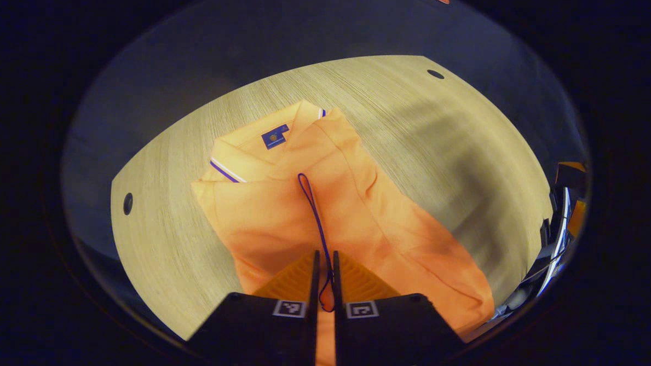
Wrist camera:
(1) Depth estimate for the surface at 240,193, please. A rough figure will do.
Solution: 19 centimeters
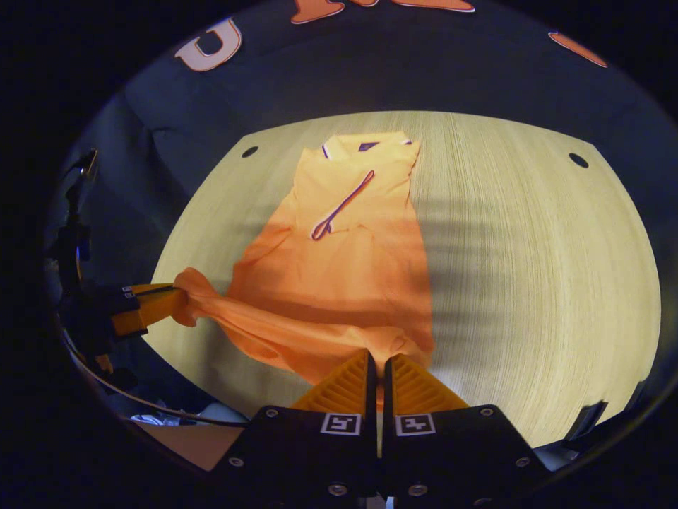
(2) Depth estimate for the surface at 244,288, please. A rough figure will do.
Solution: 30 centimeters
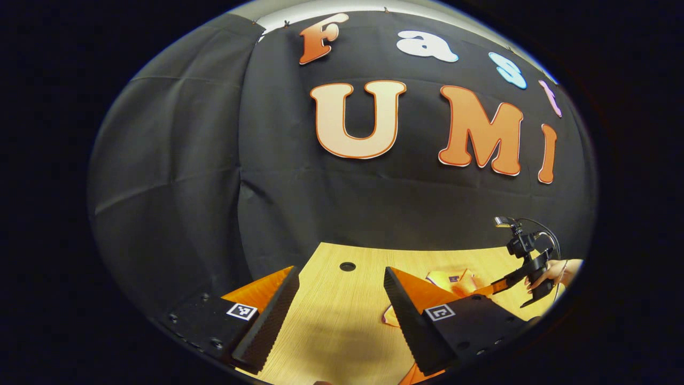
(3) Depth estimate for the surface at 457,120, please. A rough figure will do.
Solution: 40 centimeters
